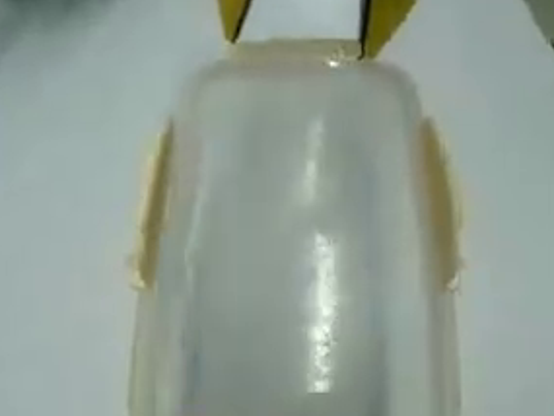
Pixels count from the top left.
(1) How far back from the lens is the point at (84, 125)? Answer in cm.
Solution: 32.2 centimetres
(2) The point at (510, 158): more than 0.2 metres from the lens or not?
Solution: Yep
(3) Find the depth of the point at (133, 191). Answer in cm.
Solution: 28.2 centimetres
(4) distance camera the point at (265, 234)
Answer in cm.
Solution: 19.1 centimetres
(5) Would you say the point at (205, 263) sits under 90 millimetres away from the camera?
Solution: Nope
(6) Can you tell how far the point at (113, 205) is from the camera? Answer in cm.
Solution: 27.8 centimetres
